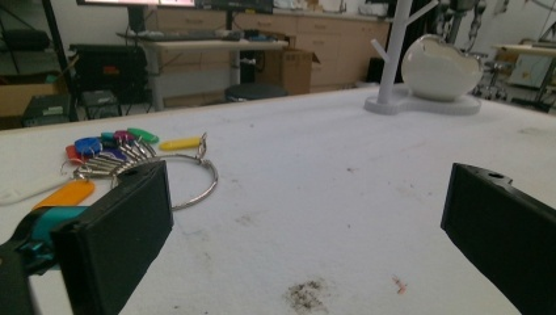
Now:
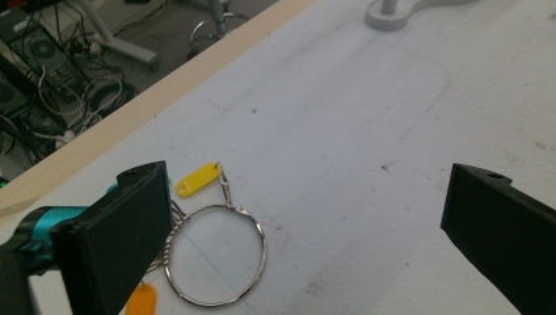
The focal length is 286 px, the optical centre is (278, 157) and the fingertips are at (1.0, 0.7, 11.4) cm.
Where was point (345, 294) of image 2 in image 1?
[275, 231]
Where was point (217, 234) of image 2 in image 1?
[176, 172]
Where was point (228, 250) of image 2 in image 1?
[180, 182]
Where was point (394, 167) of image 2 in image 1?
[358, 171]
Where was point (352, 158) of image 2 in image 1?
[322, 160]
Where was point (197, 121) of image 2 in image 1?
[202, 121]
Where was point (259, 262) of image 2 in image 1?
[202, 192]
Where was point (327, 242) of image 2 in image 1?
[274, 196]
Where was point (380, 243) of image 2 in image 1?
[327, 208]
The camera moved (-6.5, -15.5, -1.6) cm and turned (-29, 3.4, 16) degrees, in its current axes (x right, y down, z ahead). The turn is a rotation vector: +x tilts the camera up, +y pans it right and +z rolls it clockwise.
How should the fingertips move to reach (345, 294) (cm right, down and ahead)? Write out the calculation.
Same point in image 1: (275, 231)
Lens distortion: small
With the camera's turn undone = (275, 231) rotated by (29, -3.4, -16) degrees = (258, 85)
Disparity in y = 85 - 294 = -209 px
Pixels from centre = 85 - 157 = -72 px
Depth = (focal length * move down - pixels from centre * move ahead) / disparity = (286 * (-15.5) - (-72) * (-1.6)) / (-209) = (-4433 - 115.2) / (-209) = -4548.2 / (-209) = 21.8 cm
Right of the camera = (x - centre x) * depth / focal length = (345 - 278) * 21.8 / 286 = 5.1 cm
Down from the camera = (y - centre y) * depth / focal length = (294 - 157) * 21.8 / 286 = 10.4 cm
From the fingertips = (right, down, depth) - fingertips = (5.1, 10.4, 21.8) - (1.0, 0.7, 11.4) = (4.1, 9.7, 10.4) cm
Between the fingers? no
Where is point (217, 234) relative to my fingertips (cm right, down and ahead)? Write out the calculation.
Same point in image 1: (176, 172)
Lens distortion: small
With the camera's turn undone = (176, 172) rotated by (29, -3.4, -16) degrees = (134, 54)
Disparity in y = 54 - 234 = -180 px
Pixels from centre = 54 - 157 = -103 px
Depth = (focal length * move down - pixels from centre * move ahead) / disparity = (286 * (-15.5) - (-103) * (-1.6)) / (-180) = (-4433 - 164.8) / (-180) = -4597.8 / (-180) = 25.5 cm
Right of the camera = (x - centre x) * depth / focal length = (217 - 278) * 25.5 / 286 = -5.4 cm
Down from the camera = (y - centre y) * depth / focal length = (234 - 157) * 25.5 / 286 = 6.9 cm
From the fingertips = (right, down, depth) - fingertips = (-5.4, 6.9, 25.5) - (1.0, 0.7, 11.4) = (-6.4, 6.2, 14.1) cm
Between the fingers? no
